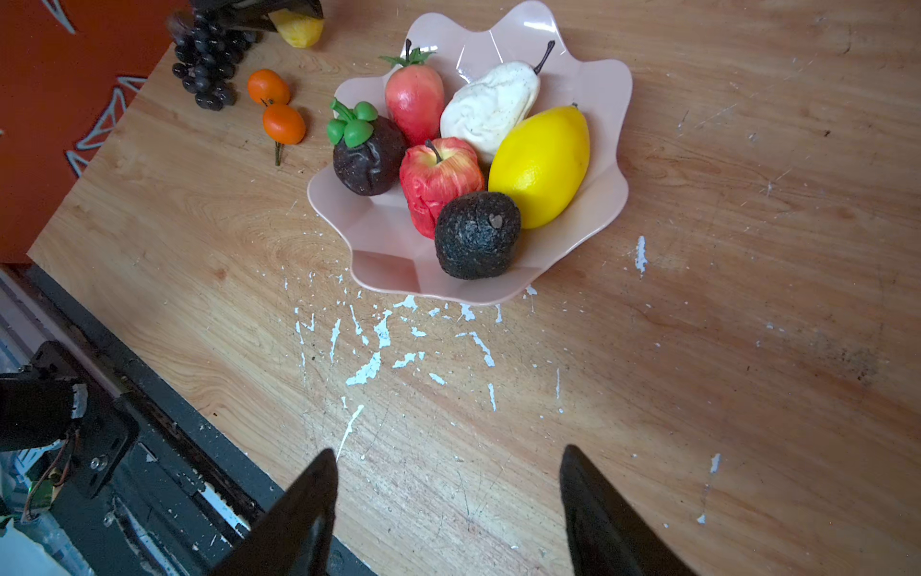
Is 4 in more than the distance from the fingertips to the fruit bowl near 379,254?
No
